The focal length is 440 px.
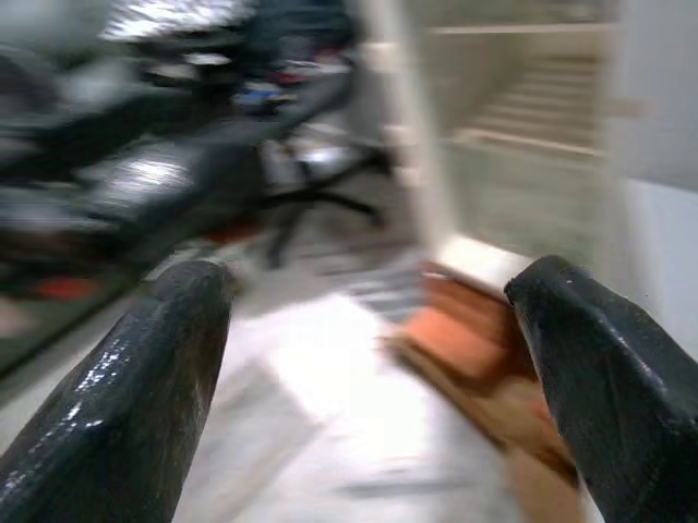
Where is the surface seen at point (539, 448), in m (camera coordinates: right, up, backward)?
(0.336, -0.343, -0.765)

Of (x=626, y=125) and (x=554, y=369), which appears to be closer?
(x=554, y=369)

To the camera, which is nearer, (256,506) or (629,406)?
(629,406)

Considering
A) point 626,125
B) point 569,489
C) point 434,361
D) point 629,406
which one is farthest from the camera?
point 434,361

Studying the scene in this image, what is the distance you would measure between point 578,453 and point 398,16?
0.610 m

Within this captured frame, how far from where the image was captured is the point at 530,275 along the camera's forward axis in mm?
92

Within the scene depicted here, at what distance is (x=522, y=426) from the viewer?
0.823 metres

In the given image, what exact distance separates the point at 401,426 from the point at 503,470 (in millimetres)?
203

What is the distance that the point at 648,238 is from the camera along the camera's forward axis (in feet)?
0.963

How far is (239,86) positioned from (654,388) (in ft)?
3.642

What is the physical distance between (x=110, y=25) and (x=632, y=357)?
51.67 inches

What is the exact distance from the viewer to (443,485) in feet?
2.636

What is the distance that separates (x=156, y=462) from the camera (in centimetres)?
6.4

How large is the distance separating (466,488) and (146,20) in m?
1.231

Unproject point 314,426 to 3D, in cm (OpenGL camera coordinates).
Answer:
(-7.4, -37.1, -93.7)

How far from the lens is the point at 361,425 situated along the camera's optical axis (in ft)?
2.987

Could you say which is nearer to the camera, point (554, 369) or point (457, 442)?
point (554, 369)

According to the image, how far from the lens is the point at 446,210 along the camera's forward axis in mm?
827

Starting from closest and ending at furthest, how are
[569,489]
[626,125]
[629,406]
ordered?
[629,406] < [626,125] < [569,489]

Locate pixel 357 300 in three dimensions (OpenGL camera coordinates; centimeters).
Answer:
(2.2, -12.3, -117.2)

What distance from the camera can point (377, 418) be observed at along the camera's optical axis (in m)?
0.912

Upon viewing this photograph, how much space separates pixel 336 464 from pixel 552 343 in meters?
0.885

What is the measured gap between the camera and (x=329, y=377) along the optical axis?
3.338 ft
